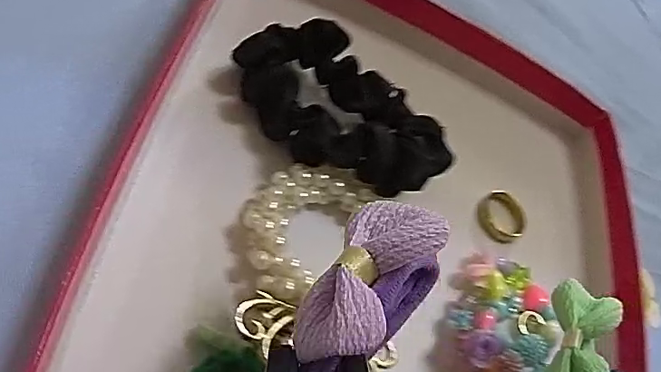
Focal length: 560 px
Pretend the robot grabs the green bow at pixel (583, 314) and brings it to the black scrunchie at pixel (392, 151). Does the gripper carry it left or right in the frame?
Left.

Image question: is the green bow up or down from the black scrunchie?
Down.

